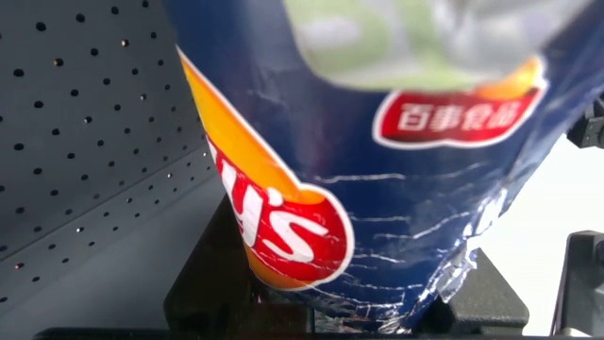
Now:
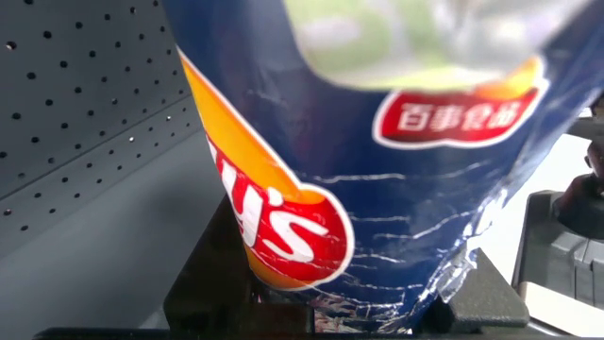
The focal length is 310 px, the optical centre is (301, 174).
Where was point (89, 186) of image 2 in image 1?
[104, 234]
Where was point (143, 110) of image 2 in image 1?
[164, 157]
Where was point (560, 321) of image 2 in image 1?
out of view
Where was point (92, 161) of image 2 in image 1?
[109, 209]
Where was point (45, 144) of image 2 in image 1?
[64, 195]
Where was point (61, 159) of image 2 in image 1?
[79, 209]
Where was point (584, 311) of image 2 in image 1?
out of view
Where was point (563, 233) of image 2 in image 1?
out of view
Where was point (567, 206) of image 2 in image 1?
out of view
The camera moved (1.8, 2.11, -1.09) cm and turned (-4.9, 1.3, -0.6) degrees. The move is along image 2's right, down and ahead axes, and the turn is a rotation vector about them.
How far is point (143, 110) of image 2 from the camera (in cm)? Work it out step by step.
Match in image 1: (164, 157)
Lens distortion: small
Corrected for the turn = (164, 157) rotated by (4.9, -1.3, 0.6) degrees = (155, 128)
Shift in y = 128 - 110 = 18 px
Pixels from centre = 128 - 174 = -46 px
Depth = (focal length * move down - pixels from centre * move ahead) / shift = (310 * 2.11 - (-46) * (-1.09)) / 18 = (654.1 - 50.14) / 18 = 603.96 / 18 = 33.6 cm
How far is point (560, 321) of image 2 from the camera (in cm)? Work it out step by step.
Match in image 1: out of view, so can't triangulate
Depth ~ 35.5 cm
